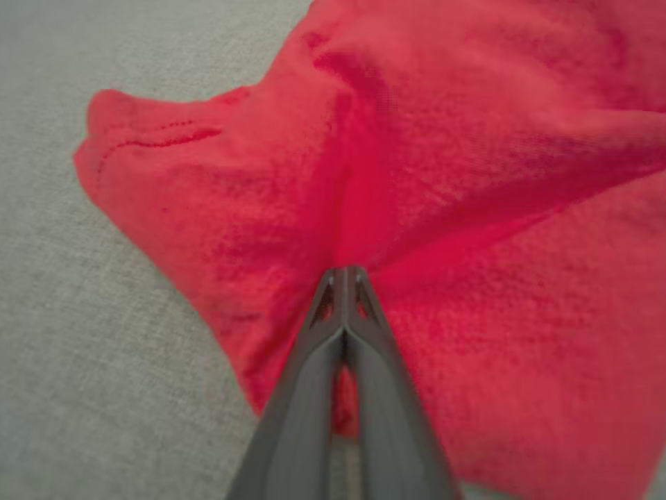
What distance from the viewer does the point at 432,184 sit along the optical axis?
3.53 inches

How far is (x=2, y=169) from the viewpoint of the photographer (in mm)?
148

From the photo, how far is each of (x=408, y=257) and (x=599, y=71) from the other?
7.0 cm

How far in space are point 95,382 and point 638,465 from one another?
0.463 ft

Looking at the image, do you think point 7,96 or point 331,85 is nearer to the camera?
point 331,85

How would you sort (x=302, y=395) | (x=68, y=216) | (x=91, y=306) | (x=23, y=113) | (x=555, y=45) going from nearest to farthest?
(x=302, y=395), (x=555, y=45), (x=91, y=306), (x=68, y=216), (x=23, y=113)

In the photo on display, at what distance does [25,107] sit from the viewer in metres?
0.175

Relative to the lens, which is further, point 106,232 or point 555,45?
point 106,232

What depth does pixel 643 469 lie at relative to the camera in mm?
75

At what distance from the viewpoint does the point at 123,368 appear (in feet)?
0.323

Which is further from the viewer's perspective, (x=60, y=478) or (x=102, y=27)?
(x=102, y=27)

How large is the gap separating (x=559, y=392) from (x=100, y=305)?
5.19 inches

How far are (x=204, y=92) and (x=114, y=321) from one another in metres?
0.117

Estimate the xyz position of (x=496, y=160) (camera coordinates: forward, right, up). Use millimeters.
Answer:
(85, 41, 22)

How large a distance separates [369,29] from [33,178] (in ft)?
0.493

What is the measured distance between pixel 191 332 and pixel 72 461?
0.147ft

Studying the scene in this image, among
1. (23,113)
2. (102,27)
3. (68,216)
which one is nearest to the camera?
(68,216)

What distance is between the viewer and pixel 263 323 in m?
0.087

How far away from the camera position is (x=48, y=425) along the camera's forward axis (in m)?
0.093

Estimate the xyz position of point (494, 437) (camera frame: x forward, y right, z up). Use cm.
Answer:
(7.5, 3.6, -4.2)

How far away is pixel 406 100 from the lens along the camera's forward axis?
0.299 ft

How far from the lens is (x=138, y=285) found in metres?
0.111

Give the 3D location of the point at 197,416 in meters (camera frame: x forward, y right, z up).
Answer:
(0.091, -0.036, -0.045)
